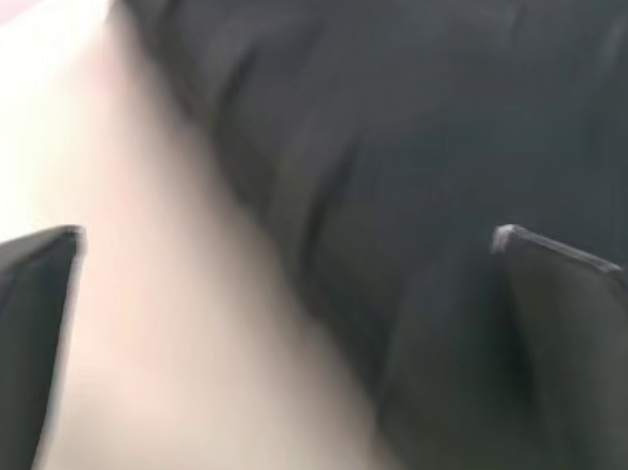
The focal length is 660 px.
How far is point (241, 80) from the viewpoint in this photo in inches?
6.19

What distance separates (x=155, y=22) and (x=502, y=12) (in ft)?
0.340

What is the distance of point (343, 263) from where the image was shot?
123 millimetres

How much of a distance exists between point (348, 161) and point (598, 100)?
0.175 ft

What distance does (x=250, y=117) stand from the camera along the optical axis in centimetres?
15.3

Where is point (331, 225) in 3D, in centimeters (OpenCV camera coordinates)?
(0.3, -0.2, 12.4)

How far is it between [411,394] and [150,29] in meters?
0.148

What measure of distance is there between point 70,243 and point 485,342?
0.066 meters

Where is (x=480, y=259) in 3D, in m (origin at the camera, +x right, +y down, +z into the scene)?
(0.026, 0.004, 0.110)

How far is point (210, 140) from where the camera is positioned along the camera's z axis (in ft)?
0.548

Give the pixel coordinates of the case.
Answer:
(456,132)

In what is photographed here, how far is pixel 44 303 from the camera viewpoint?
8.4cm

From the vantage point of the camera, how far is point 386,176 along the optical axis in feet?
0.404

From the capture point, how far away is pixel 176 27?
19.0 cm

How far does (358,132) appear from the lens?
13.1cm
